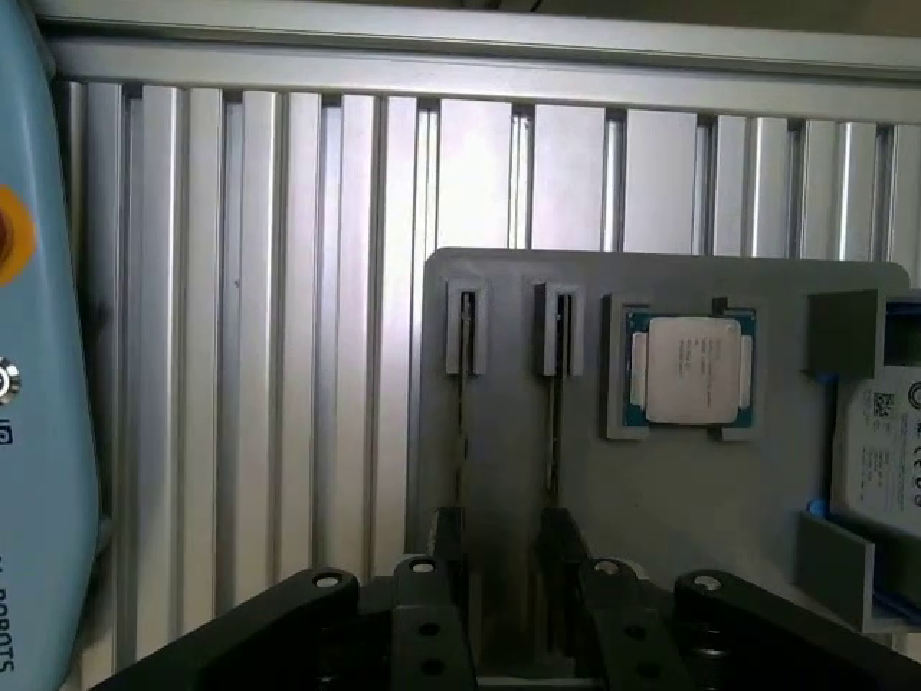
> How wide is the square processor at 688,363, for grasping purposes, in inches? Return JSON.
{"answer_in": 2.0}
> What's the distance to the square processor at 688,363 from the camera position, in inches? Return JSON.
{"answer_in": 8.7}
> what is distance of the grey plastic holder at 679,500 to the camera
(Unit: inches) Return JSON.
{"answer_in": 9.3}
